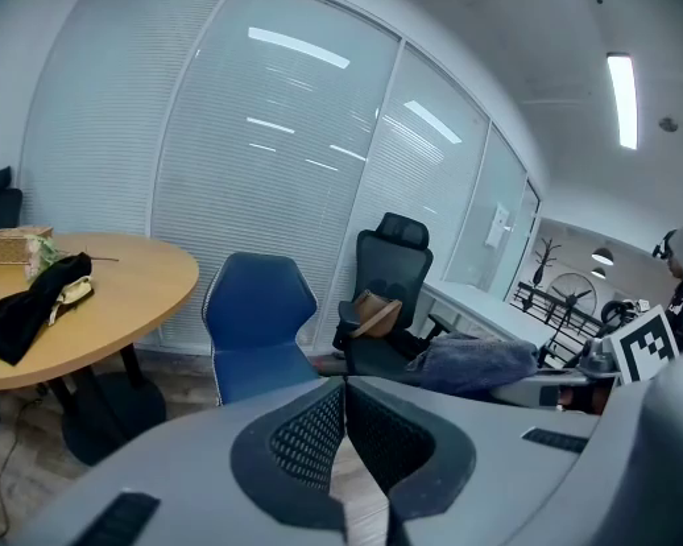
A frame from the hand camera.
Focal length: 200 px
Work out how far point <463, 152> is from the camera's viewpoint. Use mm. 1336 millimetres
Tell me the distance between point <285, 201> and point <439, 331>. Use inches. 43.2 inches
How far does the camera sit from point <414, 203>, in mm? 1305 millimetres
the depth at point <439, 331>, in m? 1.030 metres
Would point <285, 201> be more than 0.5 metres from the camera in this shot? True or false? true
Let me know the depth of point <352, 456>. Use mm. 743 millimetres
